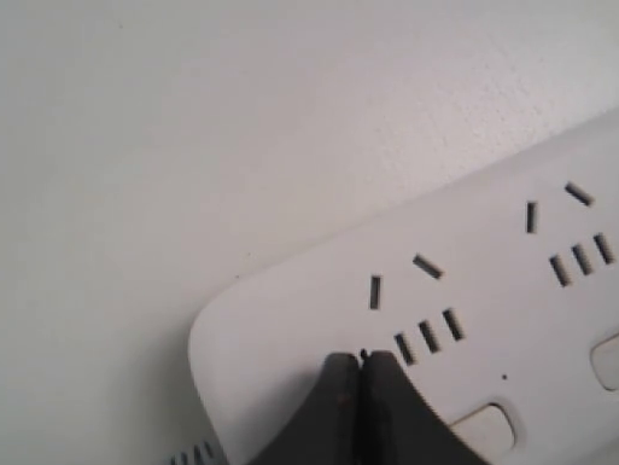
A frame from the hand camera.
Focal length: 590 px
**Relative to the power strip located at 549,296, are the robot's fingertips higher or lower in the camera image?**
Lower.

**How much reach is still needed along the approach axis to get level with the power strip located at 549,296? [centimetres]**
2.8 centimetres.

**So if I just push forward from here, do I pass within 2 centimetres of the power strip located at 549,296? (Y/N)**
N.

